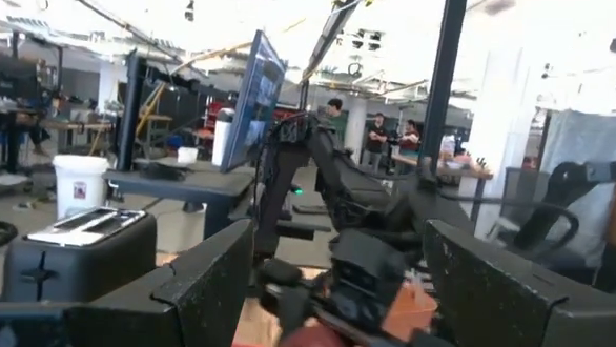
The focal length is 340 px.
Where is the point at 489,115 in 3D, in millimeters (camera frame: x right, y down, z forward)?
(2096, -674, 3910)

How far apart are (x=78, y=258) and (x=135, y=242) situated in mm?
115

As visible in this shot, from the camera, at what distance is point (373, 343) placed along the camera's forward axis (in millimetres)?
272

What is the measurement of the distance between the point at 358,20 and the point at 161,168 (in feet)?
13.94

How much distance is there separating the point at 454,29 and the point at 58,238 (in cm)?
82.0

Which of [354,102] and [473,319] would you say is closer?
[473,319]

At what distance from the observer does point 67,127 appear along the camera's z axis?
13.252 feet

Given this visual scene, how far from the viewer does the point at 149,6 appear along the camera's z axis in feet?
14.82

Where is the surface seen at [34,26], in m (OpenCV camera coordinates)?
(-3.671, -1.965, 4.534)

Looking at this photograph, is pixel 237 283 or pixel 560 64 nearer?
pixel 237 283

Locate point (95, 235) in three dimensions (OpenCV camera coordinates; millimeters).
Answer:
(-330, 95, 524)

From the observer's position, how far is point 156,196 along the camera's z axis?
1.10m

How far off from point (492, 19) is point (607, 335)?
16.081 feet

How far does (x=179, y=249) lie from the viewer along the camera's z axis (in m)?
2.78

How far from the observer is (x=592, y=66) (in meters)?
3.56

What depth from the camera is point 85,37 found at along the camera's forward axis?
181.97 inches

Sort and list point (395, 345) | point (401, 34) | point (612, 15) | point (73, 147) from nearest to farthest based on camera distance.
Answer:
1. point (395, 345)
2. point (612, 15)
3. point (73, 147)
4. point (401, 34)

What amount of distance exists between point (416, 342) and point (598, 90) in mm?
4498

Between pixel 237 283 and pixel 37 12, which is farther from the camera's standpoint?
pixel 37 12

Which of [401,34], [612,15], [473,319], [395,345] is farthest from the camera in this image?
[401,34]

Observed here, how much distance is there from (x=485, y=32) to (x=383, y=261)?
470.1 cm

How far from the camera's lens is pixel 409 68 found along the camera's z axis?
16.287 ft

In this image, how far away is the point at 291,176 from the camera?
64.2cm
